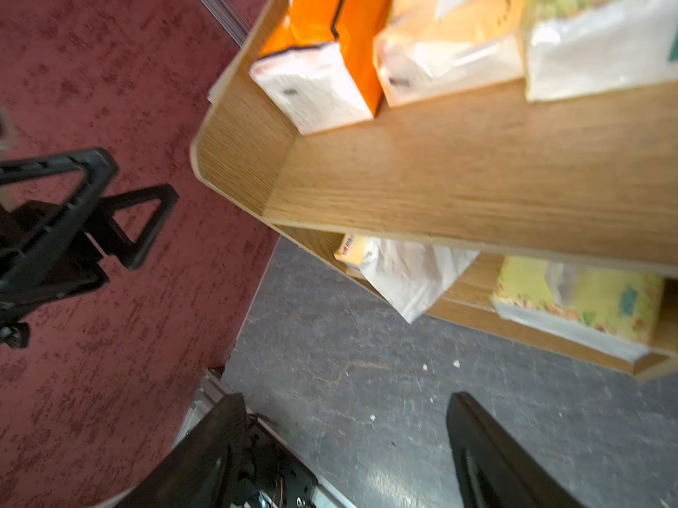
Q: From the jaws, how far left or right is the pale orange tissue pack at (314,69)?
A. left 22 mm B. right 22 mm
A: A. left 22 mm
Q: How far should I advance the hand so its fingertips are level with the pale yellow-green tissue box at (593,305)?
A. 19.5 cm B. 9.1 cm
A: B. 9.1 cm
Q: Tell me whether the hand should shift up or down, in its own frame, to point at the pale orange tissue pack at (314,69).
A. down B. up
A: B. up
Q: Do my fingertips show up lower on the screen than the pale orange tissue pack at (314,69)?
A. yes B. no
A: A. yes
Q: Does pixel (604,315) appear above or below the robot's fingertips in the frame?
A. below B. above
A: B. above
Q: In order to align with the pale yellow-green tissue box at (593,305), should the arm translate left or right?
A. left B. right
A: B. right
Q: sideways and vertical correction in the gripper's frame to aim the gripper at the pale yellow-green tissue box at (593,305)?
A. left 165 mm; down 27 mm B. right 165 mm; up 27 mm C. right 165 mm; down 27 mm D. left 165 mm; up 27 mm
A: C. right 165 mm; down 27 mm
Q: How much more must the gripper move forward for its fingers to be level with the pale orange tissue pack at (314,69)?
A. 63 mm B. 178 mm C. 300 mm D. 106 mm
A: B. 178 mm
